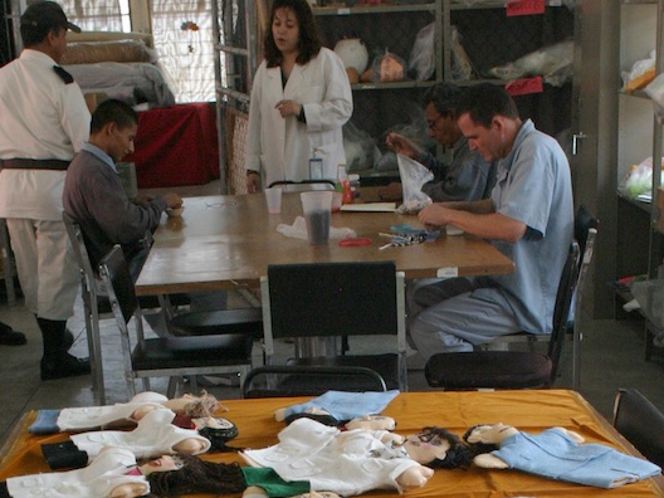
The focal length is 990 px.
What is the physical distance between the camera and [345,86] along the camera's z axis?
16.6ft

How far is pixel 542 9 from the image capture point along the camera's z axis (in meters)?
5.46

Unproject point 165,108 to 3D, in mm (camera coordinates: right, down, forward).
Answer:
(-1513, -1273, 9055)

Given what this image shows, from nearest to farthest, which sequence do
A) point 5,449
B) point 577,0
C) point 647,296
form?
point 5,449 < point 647,296 < point 577,0

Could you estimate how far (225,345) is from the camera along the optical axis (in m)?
3.44

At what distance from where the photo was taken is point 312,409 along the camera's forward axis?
2.11 m

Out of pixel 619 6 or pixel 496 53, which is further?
pixel 496 53

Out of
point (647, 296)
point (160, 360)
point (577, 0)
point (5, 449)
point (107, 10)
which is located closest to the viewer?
point (5, 449)

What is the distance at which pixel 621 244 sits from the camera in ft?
17.1

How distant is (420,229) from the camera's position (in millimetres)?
3609

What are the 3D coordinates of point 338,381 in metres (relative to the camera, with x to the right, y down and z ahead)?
(0.02, 0.41, 3.10)

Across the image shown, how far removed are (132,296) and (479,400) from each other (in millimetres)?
1677

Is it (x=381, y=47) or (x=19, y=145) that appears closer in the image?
(x=19, y=145)

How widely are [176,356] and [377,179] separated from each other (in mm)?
2808

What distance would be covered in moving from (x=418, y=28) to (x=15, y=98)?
253cm

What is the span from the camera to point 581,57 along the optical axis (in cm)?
530

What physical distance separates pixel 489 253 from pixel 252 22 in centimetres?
277

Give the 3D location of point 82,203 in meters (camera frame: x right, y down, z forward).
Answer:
(-1.01, -0.19, 4.04)

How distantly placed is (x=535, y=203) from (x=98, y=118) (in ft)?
6.06

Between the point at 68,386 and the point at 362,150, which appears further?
the point at 362,150

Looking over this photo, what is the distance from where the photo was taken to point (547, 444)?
6.25 feet

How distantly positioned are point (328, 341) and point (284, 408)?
1408 mm

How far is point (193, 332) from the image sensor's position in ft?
12.6
